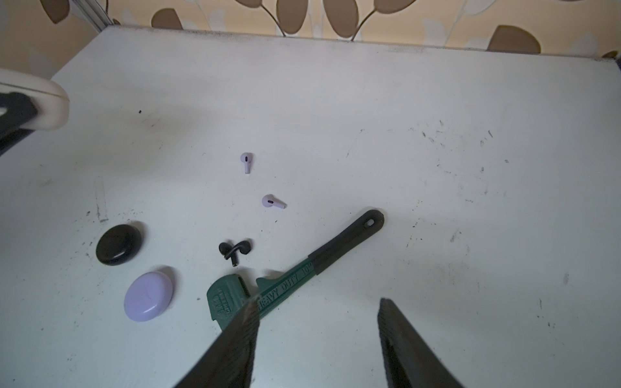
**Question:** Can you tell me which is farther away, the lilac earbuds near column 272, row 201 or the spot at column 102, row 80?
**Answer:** spot at column 102, row 80

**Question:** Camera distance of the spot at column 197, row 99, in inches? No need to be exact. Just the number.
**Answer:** 16

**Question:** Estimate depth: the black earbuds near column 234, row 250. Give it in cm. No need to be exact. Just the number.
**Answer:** 27

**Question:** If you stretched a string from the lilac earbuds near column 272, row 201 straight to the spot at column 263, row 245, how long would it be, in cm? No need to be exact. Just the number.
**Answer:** 6

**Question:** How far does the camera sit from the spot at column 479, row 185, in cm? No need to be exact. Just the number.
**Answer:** 30

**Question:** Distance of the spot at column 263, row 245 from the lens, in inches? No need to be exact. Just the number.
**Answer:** 11

